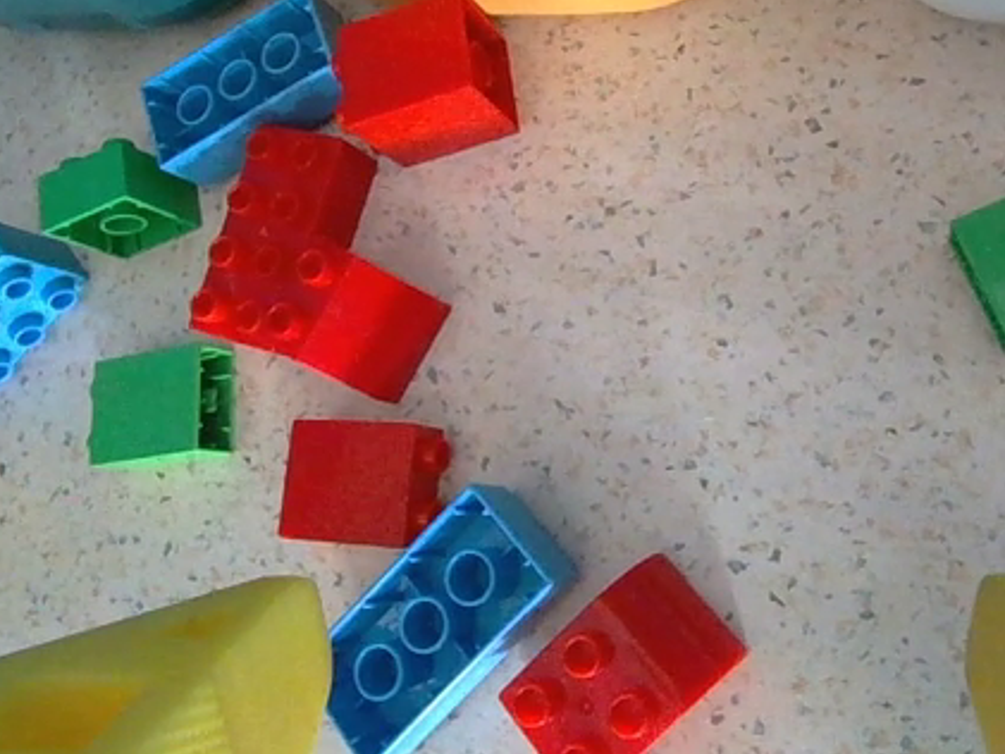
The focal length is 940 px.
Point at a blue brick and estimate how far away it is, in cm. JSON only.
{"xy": [449, 607], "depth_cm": 22.2}
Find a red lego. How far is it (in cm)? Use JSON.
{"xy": [640, 654], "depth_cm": 20.6}
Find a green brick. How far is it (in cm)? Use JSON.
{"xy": [111, 201], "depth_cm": 26.9}
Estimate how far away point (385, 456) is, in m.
0.242
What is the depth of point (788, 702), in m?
0.214
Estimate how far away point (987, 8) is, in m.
0.222
